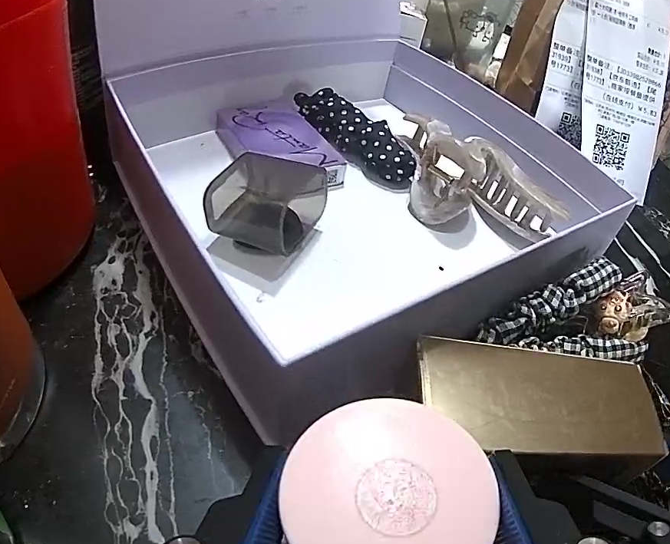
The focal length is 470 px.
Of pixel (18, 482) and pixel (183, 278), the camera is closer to pixel (18, 482).
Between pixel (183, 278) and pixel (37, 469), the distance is 9.7 cm.
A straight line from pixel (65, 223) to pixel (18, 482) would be 11.5 cm long.
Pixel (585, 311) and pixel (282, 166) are 15.9 cm apart.
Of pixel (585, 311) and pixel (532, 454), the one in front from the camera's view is pixel (532, 454).
